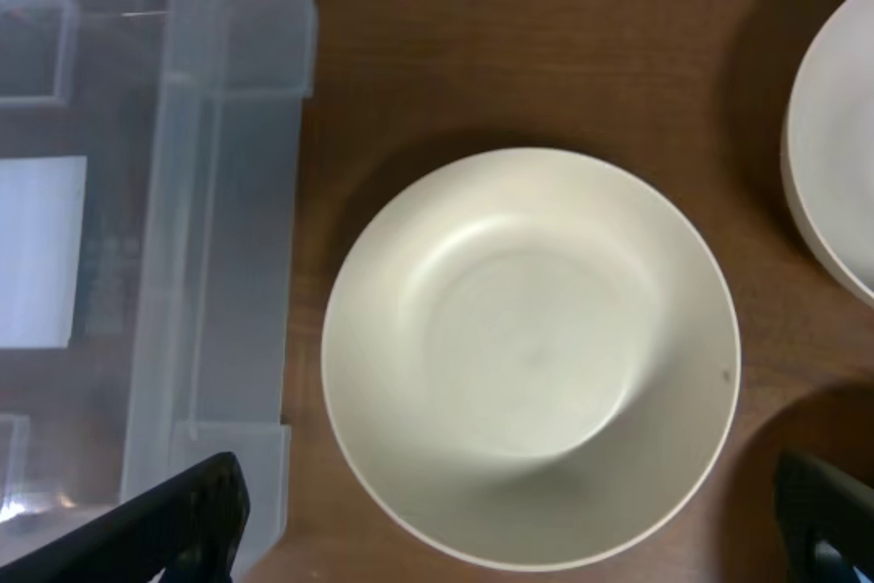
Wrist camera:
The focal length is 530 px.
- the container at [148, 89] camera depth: 0.343 m.
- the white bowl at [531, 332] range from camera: 0.302 m.
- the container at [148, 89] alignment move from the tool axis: Left: 0.232 m, up: 0.049 m.
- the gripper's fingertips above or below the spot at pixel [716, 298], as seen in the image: Below.
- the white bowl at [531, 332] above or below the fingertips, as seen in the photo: Above.
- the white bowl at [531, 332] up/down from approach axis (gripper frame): Down: 0.077 m.
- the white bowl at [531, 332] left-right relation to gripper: Right.
